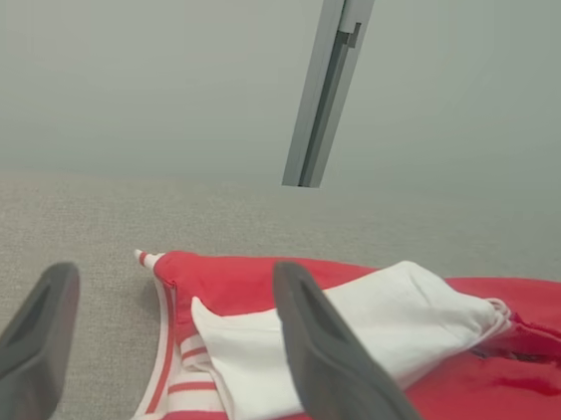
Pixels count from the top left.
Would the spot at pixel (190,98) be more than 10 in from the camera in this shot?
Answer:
yes
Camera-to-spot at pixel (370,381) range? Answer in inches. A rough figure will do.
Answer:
approximately 3 in
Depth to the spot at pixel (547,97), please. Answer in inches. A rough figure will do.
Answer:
approximately 34 in
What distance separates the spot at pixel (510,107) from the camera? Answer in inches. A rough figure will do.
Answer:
approximately 34 in
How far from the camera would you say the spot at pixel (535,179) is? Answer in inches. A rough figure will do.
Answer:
approximately 37 in
